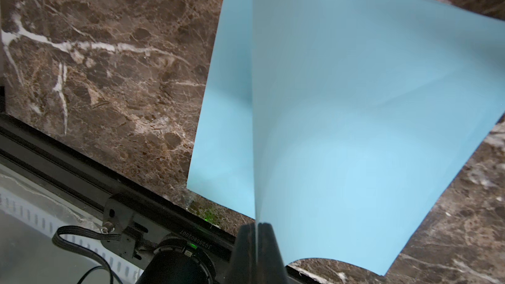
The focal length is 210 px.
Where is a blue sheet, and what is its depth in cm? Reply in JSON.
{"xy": [388, 76], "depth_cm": 13.8}
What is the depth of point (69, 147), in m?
0.22
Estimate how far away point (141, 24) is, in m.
0.17
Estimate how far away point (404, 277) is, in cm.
17.4
